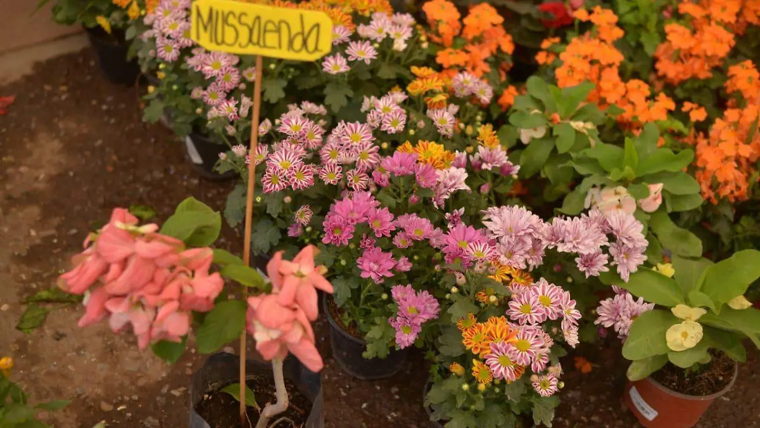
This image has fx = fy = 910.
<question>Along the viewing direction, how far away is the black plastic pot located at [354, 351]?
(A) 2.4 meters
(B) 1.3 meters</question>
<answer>(B) 1.3 meters</answer>
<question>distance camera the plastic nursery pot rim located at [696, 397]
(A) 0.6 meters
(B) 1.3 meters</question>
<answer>(B) 1.3 meters</answer>
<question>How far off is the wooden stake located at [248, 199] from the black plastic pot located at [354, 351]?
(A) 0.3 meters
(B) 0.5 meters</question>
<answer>(B) 0.5 meters</answer>
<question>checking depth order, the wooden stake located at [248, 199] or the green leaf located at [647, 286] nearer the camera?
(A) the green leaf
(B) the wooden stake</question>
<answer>(B) the wooden stake</answer>
